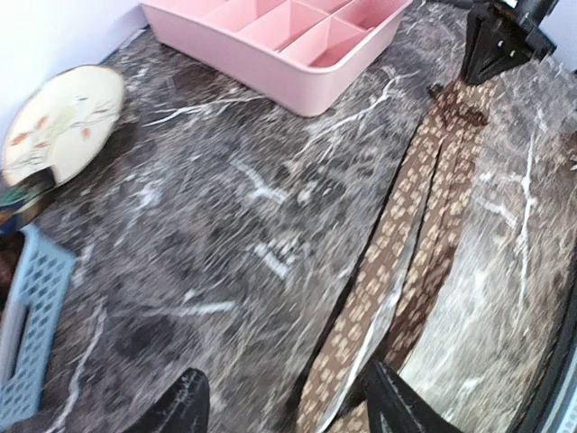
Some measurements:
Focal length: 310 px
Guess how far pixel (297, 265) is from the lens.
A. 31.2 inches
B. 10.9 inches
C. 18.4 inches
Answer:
B
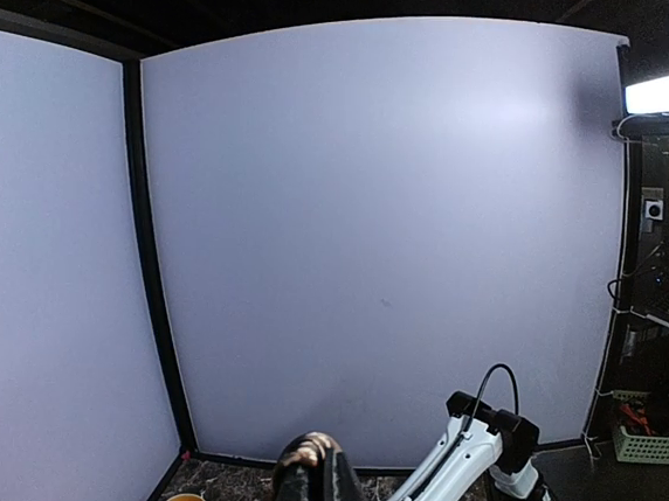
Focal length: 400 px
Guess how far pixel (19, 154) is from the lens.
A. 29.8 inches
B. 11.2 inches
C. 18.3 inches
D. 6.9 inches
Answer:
C
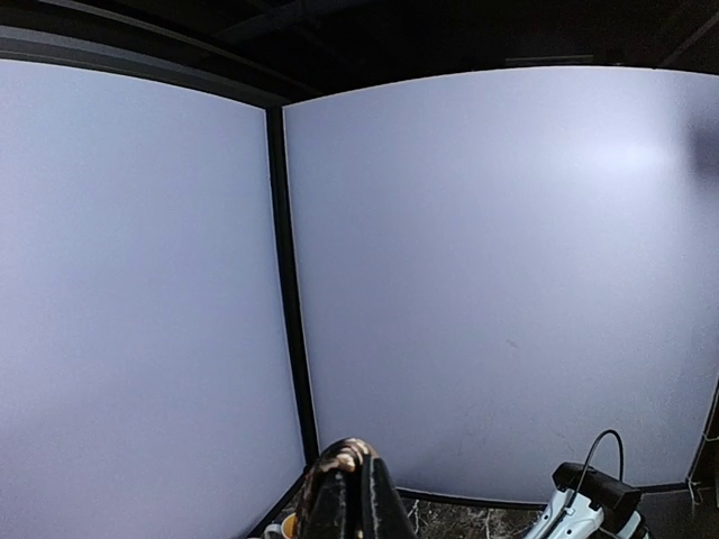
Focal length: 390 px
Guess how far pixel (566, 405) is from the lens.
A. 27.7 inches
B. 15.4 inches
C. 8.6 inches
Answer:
A
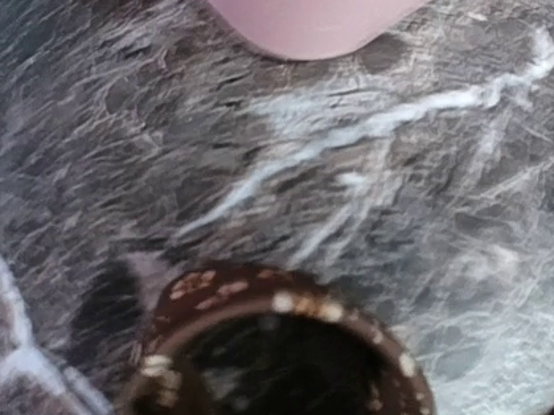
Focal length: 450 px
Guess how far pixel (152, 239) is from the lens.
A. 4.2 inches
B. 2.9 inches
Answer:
A
